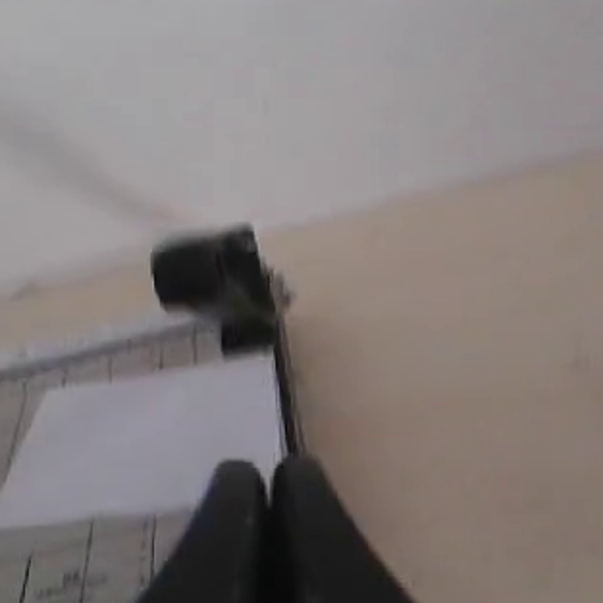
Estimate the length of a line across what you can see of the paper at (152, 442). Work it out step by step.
Actual size ≈ 13.6 cm
Edges: (11, 466), (279, 421)
Size in the image = √((279 - 11)² + (466 - 421)²) = 272 px
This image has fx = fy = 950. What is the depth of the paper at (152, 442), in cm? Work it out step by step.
Depth = focal length · actual size / size in the image = 950 · 13.6 / 272 = 47.5 cm
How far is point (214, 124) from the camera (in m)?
0.639
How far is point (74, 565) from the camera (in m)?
0.405
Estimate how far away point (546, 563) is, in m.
0.384
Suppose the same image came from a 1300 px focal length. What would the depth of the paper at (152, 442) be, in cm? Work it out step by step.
Depth = focal length · actual size / size in the image = 1300 · 13.6 / 272 = 65.0 cm
